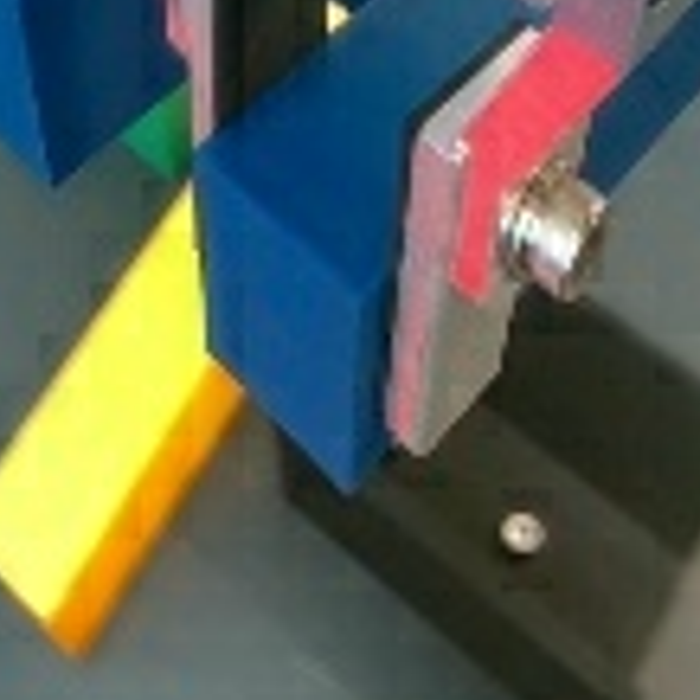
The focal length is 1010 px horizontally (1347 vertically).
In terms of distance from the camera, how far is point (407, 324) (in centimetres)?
13.6

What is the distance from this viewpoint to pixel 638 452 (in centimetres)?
32.4

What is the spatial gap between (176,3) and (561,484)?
0.216 m

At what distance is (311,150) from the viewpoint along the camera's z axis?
0.151 metres

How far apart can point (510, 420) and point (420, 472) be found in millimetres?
33

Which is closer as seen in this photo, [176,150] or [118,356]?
[118,356]

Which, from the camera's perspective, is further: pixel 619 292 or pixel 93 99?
pixel 619 292

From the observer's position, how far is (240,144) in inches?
5.89

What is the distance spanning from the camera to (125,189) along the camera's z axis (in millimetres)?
384

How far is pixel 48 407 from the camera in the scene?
31.0 centimetres

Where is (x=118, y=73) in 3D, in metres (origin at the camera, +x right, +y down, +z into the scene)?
(-0.044, -0.039, 0.192)

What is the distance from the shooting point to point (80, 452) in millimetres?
305

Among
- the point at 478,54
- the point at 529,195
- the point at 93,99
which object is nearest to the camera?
the point at 529,195

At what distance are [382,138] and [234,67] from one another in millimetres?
23

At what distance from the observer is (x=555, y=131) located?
120 mm

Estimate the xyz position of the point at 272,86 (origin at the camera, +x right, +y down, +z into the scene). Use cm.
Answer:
(-1.2, -3.0, 15.7)

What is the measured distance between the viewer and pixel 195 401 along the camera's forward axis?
0.319 metres

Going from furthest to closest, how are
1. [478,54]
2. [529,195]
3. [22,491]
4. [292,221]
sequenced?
1. [22,491]
2. [478,54]
3. [292,221]
4. [529,195]

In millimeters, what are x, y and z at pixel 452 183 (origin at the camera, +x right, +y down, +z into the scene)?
(12, -14, 120)

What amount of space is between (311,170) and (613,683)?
0.545 feet

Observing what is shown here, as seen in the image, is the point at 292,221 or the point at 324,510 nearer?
the point at 292,221

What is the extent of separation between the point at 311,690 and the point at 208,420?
75 mm
